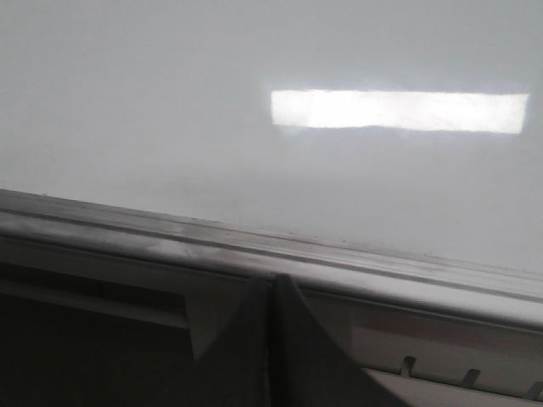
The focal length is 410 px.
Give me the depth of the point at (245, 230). roughly 18.3 cm
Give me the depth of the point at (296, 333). roughly 8.4 cm
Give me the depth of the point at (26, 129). roughly 21.1 cm
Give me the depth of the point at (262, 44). roughly 20.6 cm
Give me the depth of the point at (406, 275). roughly 16.5 cm
